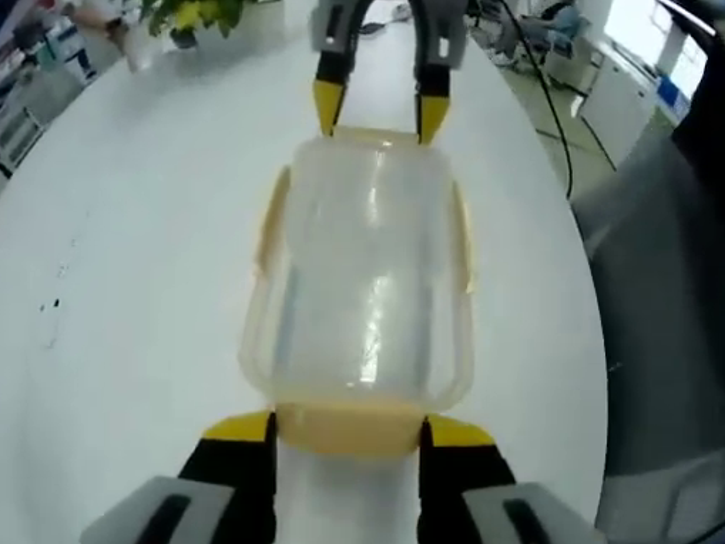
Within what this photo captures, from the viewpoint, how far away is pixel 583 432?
0.185 metres

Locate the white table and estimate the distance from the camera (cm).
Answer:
(111, 295), 22.1 cm

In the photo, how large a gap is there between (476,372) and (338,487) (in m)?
0.133

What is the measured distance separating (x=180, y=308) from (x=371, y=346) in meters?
0.169

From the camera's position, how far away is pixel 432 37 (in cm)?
14.3

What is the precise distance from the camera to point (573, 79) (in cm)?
244.2

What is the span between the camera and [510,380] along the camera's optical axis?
209mm

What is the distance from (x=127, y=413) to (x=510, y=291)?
35.2cm

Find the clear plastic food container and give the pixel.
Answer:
[362, 279]

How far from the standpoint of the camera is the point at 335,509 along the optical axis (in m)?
0.159

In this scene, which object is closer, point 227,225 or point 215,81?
point 227,225

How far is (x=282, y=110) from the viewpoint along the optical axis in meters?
0.353

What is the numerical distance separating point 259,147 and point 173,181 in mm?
111

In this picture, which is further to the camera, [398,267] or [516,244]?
[516,244]

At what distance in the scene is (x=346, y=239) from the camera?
0.643 feet

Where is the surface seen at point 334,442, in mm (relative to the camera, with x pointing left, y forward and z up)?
(11, 108, -69)

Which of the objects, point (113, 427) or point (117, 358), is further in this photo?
point (117, 358)

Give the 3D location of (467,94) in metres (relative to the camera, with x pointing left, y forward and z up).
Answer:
(-0.173, 0.406, 0.287)

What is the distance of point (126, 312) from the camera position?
0.215 m
